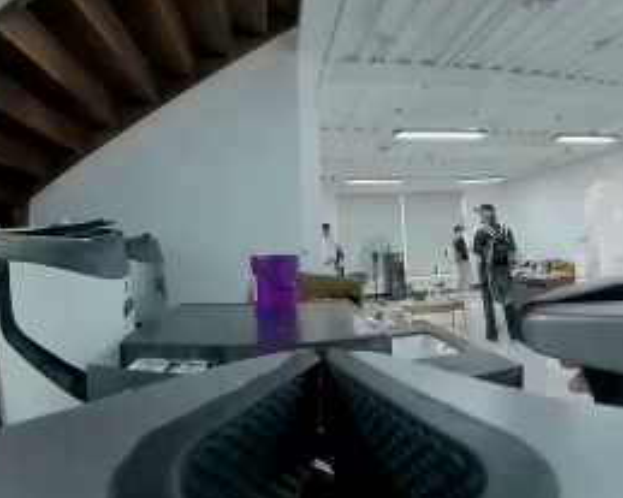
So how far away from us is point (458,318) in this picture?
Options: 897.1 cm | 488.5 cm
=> 488.5 cm
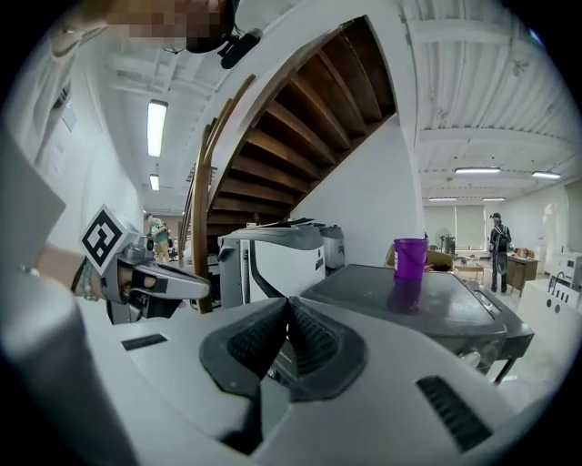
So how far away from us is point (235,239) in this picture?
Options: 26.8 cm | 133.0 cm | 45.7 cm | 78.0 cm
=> 78.0 cm
